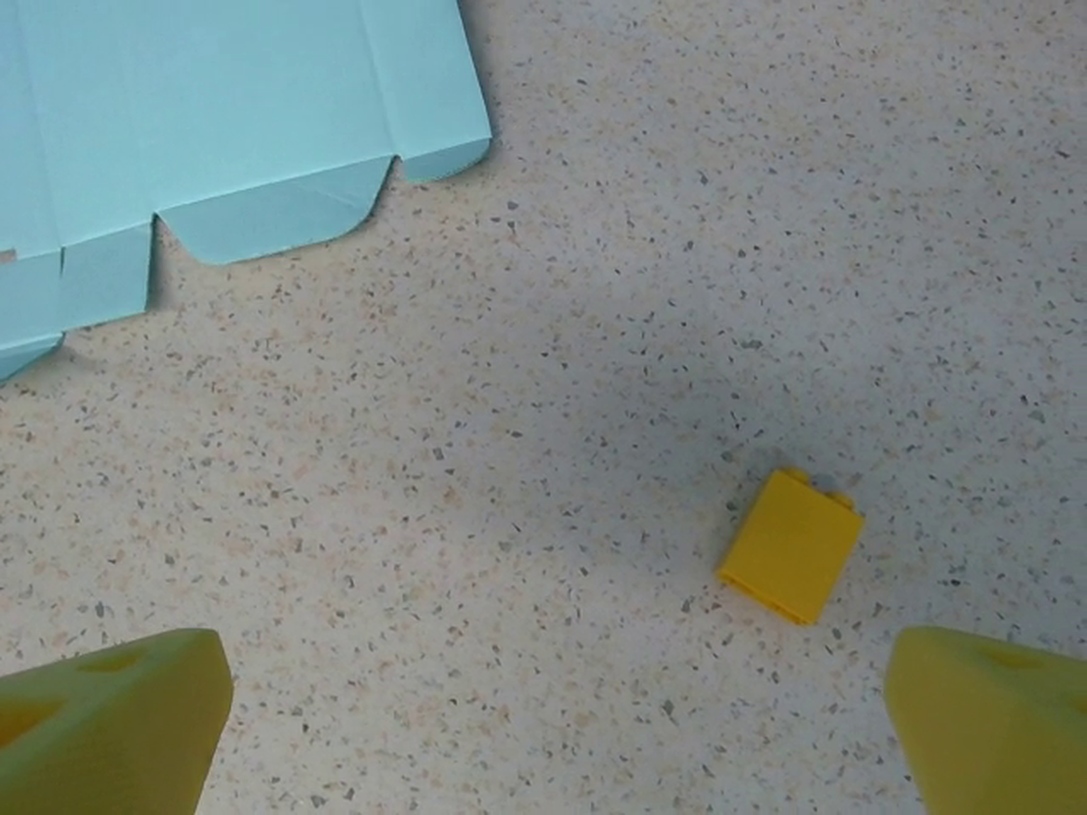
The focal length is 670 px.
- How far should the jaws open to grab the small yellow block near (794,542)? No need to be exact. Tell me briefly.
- Around 3 cm, I'd say.
